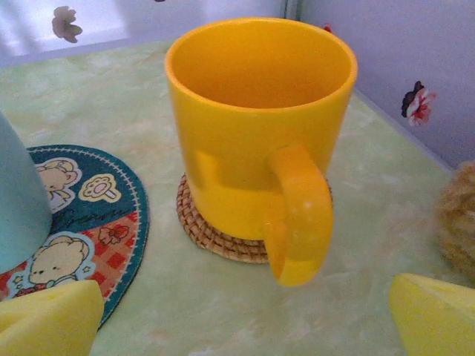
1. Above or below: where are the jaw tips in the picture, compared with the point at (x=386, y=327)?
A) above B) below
A
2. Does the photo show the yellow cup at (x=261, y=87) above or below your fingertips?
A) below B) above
B
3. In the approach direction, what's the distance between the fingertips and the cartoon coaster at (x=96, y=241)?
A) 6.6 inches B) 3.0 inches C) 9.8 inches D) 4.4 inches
B
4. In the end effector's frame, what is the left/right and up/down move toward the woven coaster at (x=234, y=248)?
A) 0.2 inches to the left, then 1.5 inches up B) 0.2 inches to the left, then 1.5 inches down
B
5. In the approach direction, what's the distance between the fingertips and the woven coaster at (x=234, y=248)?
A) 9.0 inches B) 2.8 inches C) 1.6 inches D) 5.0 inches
B
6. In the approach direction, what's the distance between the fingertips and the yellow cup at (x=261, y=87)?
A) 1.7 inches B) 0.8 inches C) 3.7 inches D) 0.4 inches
C
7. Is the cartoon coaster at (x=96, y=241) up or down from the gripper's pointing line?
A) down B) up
A
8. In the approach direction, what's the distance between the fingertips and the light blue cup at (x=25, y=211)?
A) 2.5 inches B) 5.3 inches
A
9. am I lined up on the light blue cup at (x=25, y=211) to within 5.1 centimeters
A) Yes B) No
B
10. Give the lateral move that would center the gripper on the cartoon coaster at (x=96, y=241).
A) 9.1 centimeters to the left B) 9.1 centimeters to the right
A
